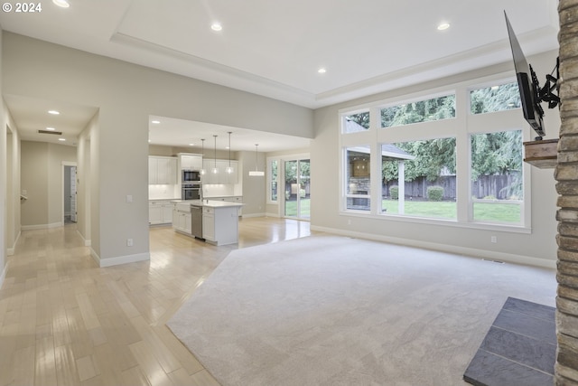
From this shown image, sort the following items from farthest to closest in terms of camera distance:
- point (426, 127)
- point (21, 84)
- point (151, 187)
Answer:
1. point (151, 187)
2. point (426, 127)
3. point (21, 84)

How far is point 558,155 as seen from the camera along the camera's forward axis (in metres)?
1.54

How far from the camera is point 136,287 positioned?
3664 mm

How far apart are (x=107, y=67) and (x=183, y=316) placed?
13.3 ft

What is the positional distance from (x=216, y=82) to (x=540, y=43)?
5.37 metres

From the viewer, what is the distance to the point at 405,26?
3.89 metres

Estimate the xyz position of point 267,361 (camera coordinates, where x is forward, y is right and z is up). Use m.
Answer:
(2.11, -0.16, -1.24)

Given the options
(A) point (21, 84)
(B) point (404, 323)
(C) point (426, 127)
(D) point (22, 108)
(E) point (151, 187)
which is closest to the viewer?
(B) point (404, 323)

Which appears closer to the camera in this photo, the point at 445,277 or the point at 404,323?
the point at 404,323

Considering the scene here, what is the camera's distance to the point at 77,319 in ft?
9.14

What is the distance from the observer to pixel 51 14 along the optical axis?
334 centimetres

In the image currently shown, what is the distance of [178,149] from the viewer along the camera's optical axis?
9992 millimetres

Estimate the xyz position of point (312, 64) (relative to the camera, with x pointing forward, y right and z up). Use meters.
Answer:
(5.12, 0.41, 2.30)

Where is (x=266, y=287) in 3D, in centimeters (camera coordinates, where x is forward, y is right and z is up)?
(366, -28, -120)

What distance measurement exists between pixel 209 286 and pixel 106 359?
1.58 m

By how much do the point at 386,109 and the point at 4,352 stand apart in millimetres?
6986

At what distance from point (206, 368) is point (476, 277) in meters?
3.74

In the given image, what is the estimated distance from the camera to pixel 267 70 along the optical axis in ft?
17.7

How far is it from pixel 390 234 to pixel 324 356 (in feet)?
15.4

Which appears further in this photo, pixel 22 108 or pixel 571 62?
pixel 22 108

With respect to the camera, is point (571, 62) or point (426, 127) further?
point (426, 127)

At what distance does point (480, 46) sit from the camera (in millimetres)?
4516

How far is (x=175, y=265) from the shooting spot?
4688 mm
